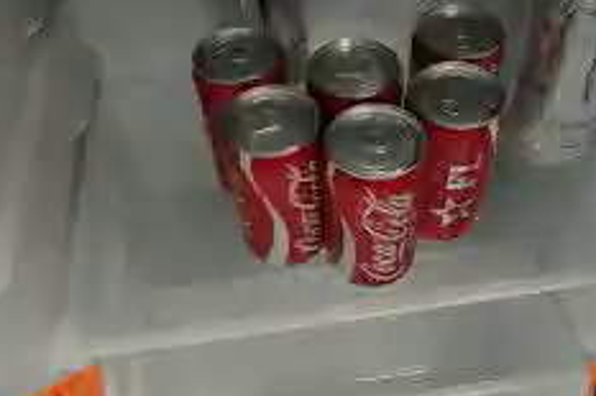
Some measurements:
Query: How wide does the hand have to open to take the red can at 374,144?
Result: 0.047 m
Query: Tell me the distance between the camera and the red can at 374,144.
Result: 0.314 m
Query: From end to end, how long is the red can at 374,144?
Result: 0.106 m
